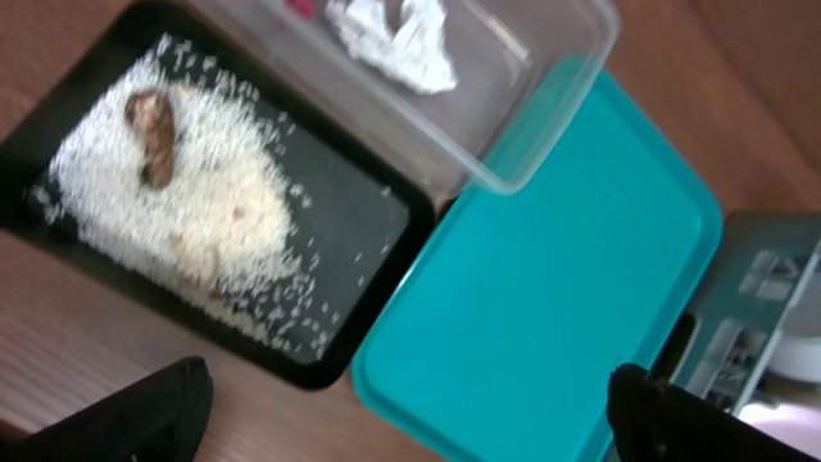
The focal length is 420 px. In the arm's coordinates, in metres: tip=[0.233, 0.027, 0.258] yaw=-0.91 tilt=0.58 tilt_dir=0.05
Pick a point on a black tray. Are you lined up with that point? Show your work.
Black tray: pixel (340, 172)
Spot straight below the gripper: (296, 274)
Offset right in the picture ~ 0.035 m
Offset up in the picture ~ 0.088 m
Picture right, in the arm's axes = (cos(yaw), sin(yaw)) = (cos(-0.91), sin(-0.91)) = (0.614, -0.790)
Picture up, in the arm's axes = (-sin(yaw), cos(yaw)) = (0.790, 0.614)
Move = offset right * picture right + offset up * picture up = 0.035 * (0.614, -0.790) + 0.088 * (0.790, 0.614) = (0.091, 0.026) m
Target = tip + move = (0.233, 0.027) + (0.091, 0.026) = (0.324, 0.053) m
Length of the move = sqrt(0.091**2 + 0.026**2) = 0.095 m
Lined up (within 0.02 m)? 0.095 >= 0.02, so no
